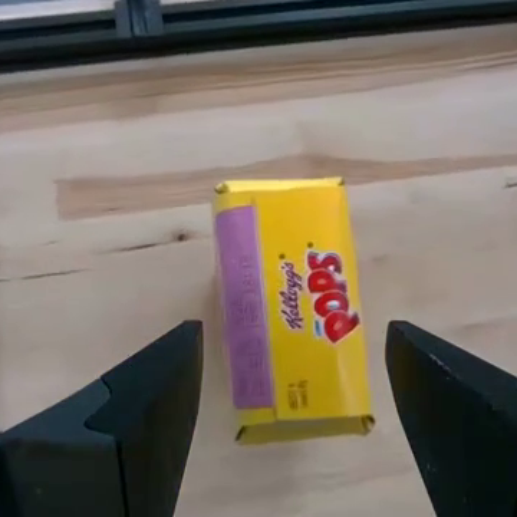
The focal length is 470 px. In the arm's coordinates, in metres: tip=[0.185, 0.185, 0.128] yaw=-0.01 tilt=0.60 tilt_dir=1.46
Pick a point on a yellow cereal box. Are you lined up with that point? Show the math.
Yellow cereal box: pixel (290, 310)
Where the gripper would land if lowered vertically: (290, 349)
Offset right in the image: about 0.000 m
Offset up in the image: about 0.010 m
Image right, in the arm's axes = (cos(yaw), sin(yaw)) = (cos(-0.01), sin(-0.01)) = (1.000, -0.010)
Image up, in the arm's axes = (-sin(yaw), cos(yaw)) = (0.010, 1.000)
Move = offset right * image right + offset up * image up = 0.000 * (1.000, -0.010) + 0.010 * (0.010, 1.000) = (0.000, 0.010) m
Target = tip + move = (0.185, 0.185) + (0.000, 0.010) = (0.185, 0.195) m
Distance to move = sqrt(0.000^2 + 0.010^2) = 0.010 m
Lined up (within 0.02 m)? 0.010 < 0.02, so yes
